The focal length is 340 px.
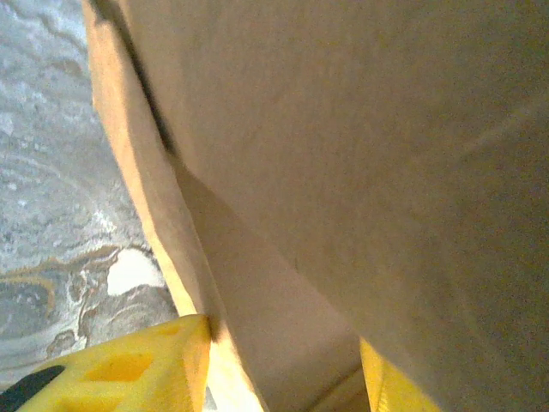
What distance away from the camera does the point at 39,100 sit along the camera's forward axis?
0.133 meters

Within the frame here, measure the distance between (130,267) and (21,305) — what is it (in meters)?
0.037

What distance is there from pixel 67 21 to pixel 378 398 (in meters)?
0.182

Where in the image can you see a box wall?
[343,171]

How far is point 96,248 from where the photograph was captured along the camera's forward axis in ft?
0.433

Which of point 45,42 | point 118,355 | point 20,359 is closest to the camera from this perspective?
point 118,355

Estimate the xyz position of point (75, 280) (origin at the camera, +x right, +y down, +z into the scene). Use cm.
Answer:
(-7.7, 2.8, 12.7)

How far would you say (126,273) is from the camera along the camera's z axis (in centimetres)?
13.5

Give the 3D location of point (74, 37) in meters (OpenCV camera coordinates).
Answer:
(-0.089, -0.073, 0.144)

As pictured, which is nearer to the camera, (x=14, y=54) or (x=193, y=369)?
(x=193, y=369)

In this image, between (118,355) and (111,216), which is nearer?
(118,355)

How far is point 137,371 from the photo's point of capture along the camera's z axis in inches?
2.83

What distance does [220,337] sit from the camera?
9.4cm

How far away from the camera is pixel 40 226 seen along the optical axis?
12.5 cm

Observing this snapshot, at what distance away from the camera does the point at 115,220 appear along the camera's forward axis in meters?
0.137

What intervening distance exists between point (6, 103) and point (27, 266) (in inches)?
2.49

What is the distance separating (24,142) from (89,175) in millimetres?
26

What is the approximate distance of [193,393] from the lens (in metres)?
0.079
